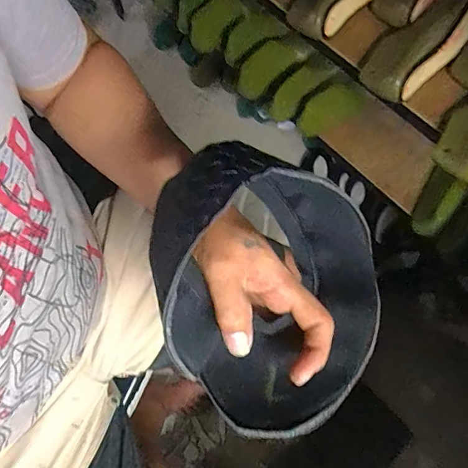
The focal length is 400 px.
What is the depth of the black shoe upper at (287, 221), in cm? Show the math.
Edges: (252, 146), (252, 438)
Physical size ~ 19.3 cm
Apparent size = 438 - 146 = 292 px
Distance from the camera = focal length * physical size / apparent size = 400 * 19.3 / 292 = 26.4 cm
